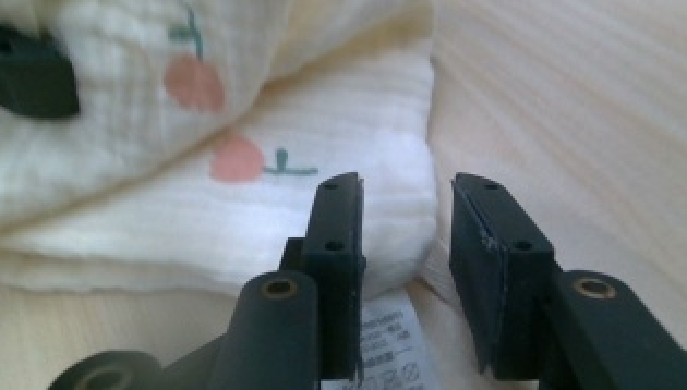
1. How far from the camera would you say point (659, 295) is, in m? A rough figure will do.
Around 0.10 meters.
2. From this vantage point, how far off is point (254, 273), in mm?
Around 102 millimeters.
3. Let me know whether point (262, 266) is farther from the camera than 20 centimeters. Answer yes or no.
No.
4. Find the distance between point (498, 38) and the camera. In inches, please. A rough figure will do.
Around 6 inches.
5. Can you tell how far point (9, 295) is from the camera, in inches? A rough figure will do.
Around 6 inches.
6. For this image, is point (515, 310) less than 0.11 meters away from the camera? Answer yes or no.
Yes.
